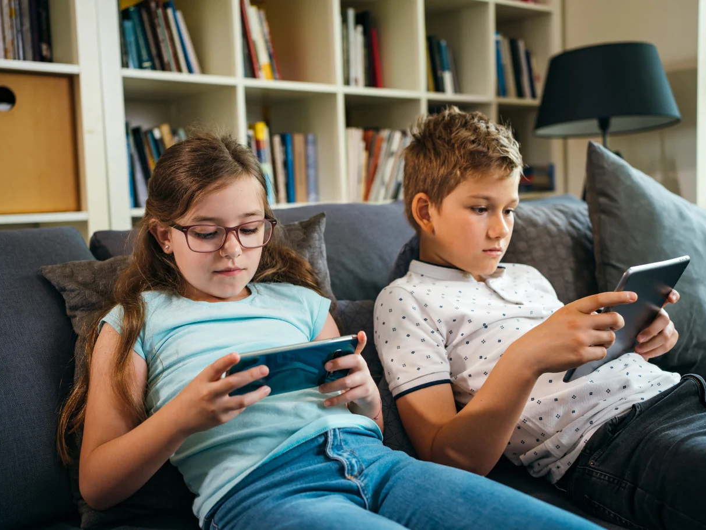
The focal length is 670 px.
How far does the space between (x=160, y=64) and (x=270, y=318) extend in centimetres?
137

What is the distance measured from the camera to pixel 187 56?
2226mm

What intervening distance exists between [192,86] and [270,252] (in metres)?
1.20

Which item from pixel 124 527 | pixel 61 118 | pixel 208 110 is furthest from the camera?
pixel 208 110

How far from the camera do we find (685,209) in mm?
1622

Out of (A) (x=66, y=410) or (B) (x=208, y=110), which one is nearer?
(A) (x=66, y=410)

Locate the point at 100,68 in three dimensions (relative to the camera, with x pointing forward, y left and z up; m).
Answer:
(1.97, 0.74, 0.57)

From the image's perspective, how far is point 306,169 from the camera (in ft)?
8.22

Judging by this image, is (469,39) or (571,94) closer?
(571,94)

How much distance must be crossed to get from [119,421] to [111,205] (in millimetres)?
1189

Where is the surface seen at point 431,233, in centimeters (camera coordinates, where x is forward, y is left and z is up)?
(129, -15, 6)

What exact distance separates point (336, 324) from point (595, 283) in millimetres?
709

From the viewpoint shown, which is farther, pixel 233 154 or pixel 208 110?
pixel 208 110

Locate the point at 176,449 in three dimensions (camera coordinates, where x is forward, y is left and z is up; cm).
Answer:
(90, 24, -25)

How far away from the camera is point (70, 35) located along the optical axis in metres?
1.92

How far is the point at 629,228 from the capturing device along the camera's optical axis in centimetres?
152

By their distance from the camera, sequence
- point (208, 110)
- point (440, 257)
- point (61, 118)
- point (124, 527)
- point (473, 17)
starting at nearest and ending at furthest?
point (124, 527) → point (440, 257) → point (61, 118) → point (208, 110) → point (473, 17)

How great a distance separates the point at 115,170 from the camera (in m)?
2.01

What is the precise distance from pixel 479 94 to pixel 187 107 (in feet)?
4.15

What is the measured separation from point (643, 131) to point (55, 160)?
7.18ft

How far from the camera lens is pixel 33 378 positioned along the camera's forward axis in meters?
1.03

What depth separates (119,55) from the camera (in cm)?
200

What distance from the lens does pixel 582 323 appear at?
930 mm
